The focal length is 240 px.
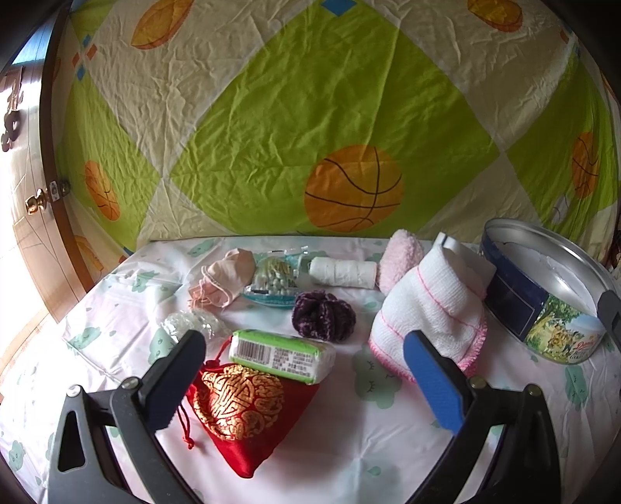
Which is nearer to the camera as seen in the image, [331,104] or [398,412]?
[398,412]

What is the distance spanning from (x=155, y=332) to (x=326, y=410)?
0.20 meters

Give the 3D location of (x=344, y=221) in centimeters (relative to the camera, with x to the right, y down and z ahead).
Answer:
(6.5, -6.9, 36.8)

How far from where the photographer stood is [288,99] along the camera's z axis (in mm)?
258

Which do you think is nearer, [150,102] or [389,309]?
[389,309]

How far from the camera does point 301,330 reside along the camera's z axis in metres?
0.21

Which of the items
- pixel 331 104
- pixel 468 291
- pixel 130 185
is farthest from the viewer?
pixel 130 185

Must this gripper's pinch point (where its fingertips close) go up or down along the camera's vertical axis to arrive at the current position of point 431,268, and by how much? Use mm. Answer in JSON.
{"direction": "up", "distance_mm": 32}

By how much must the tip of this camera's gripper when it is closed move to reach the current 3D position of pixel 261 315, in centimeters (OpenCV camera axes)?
(-4.5, 2.0, 11.9)

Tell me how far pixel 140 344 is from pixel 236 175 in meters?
0.27

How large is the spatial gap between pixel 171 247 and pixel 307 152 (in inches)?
12.61

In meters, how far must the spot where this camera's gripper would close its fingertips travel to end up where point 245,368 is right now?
0.06

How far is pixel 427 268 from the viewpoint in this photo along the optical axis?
165 millimetres

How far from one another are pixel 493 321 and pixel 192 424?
314mm

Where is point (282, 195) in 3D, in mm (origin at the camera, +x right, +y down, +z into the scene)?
(-31, -103, 342)

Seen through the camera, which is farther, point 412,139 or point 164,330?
point 412,139

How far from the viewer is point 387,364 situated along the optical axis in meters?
0.18

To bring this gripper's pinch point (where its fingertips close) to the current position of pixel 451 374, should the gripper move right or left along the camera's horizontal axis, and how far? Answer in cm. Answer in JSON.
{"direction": "right", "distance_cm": 5.6}

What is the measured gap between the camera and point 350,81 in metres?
0.23

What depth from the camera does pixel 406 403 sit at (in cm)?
14.5

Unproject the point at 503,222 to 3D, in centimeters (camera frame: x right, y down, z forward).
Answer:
(34.3, -7.2, 29.4)

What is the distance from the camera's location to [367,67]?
0.717 ft

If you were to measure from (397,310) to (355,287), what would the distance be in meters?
0.10

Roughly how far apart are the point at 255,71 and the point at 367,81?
5.90 inches

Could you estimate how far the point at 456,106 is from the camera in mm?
221

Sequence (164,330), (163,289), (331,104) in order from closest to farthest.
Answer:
1. (164,330)
2. (331,104)
3. (163,289)

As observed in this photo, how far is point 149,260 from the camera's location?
1.263 feet
